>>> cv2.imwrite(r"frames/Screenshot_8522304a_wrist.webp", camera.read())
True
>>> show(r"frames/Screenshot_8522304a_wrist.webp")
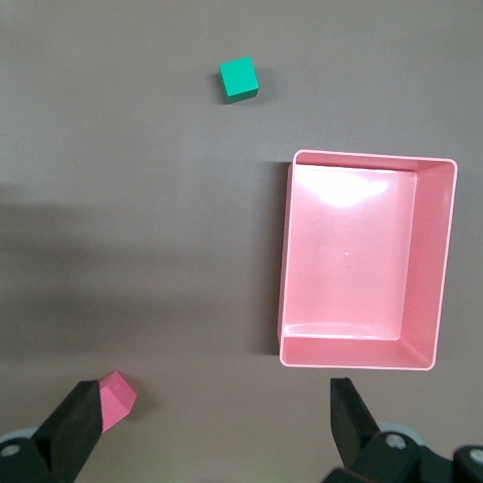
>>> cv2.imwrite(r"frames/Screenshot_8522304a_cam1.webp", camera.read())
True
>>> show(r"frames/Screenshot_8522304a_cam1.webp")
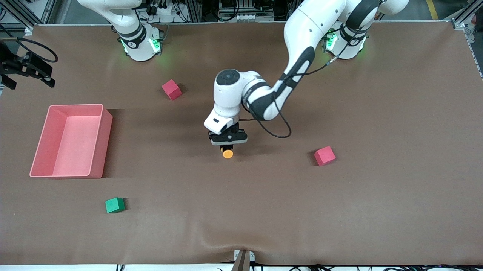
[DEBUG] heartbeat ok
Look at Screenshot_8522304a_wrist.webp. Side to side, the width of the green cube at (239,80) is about 5.2 cm.
